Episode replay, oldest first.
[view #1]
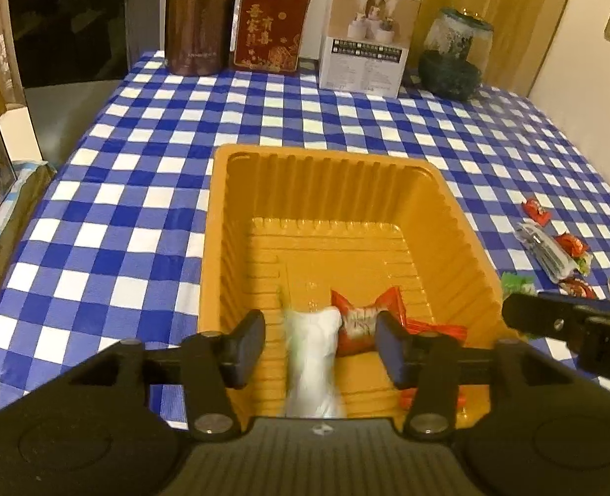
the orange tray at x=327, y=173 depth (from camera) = 33 centimeters.
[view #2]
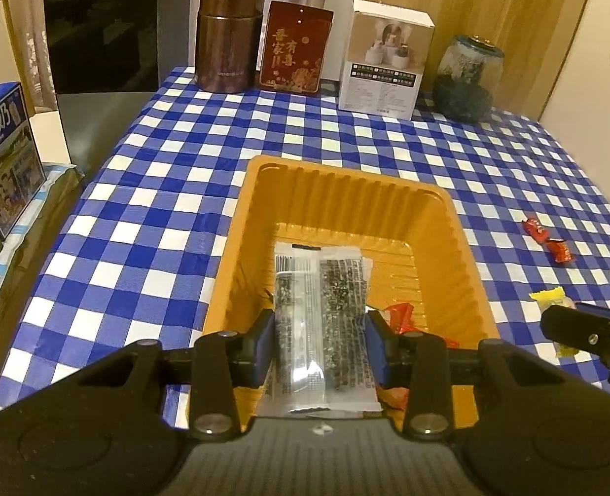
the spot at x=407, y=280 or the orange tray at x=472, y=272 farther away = The spot at x=407, y=280.
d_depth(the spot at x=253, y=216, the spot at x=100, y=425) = 26 centimeters.
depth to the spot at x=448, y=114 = 64 centimeters.
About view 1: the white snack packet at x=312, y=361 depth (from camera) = 23 centimeters.
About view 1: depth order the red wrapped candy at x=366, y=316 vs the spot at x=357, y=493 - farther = The red wrapped candy at x=366, y=316.
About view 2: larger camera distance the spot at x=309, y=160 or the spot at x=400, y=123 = The spot at x=400, y=123.
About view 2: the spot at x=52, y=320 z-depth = 27 centimeters.
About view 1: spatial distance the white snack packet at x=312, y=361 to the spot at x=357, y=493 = 19 centimeters.
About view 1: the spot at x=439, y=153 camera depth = 48 centimeters.
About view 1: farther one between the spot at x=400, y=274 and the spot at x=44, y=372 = The spot at x=400, y=274.
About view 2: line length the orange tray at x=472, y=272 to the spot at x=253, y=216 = 20 centimeters.
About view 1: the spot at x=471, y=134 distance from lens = 53 centimeters.
